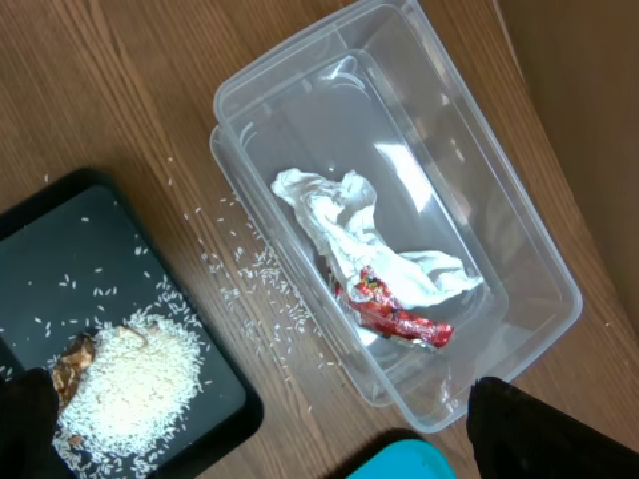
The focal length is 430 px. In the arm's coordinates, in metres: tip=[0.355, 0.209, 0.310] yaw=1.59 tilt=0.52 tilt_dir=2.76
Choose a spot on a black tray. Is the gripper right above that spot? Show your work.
Black tray: pixel (69, 233)
Where the gripper would land: (191, 282)
Offset right in the image ≈ -0.107 m
Offset up in the image ≈ 0.044 m
Image right, in the arm's axes = (cos(yaw), sin(yaw)) = (cos(1.59), sin(1.59)) = (-0.019, 1.000)
Image up, in the arm's axes = (-sin(yaw), cos(yaw)) = (-1.000, -0.019)
Move = offset right × image right + offset up × image up = -0.107 × (-0.019, 1.000) + 0.044 × (-1.000, -0.019) = (-0.042, -0.108) m
Goal = tip + move = (0.355, 0.209) + (-0.042, -0.108) = (0.313, 0.101) m
Distance to move = √((-0.042)² + (-0.108)²) = 0.116 m
Lined up (within 0.02 m)? 0.116 ≥ 0.02, so no
